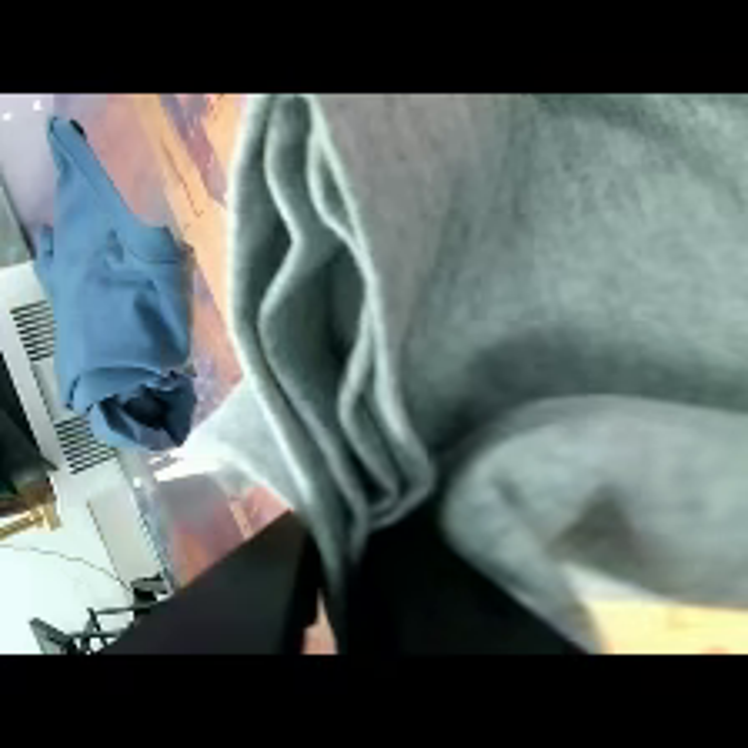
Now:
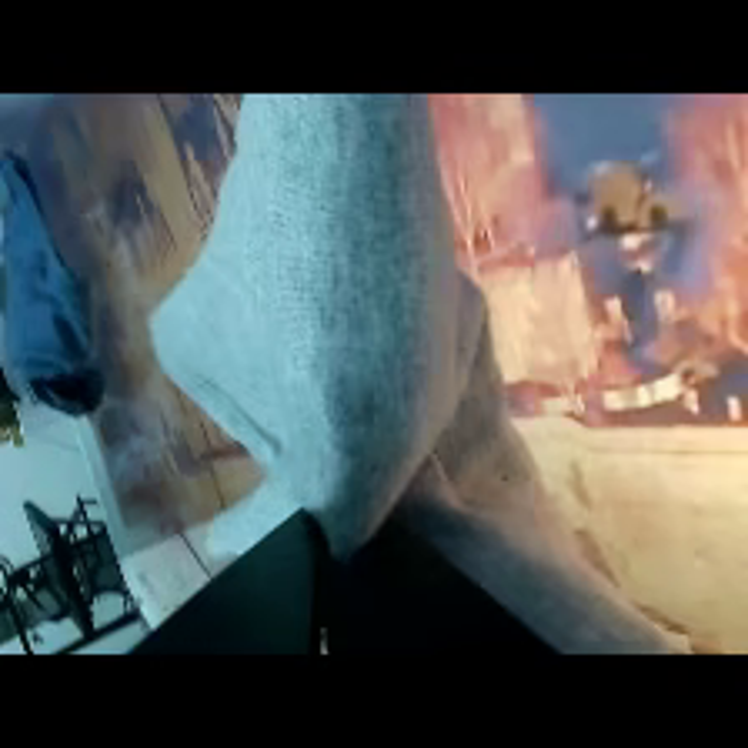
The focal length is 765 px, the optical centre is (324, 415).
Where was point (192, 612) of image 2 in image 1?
on the gripper
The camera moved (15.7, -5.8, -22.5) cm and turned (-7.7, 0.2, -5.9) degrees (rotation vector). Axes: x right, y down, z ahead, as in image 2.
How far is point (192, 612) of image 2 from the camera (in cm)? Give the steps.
Same point in image 1: it moves with the camera, so can't triangulate
Depth by eye ≈ 12.9 cm
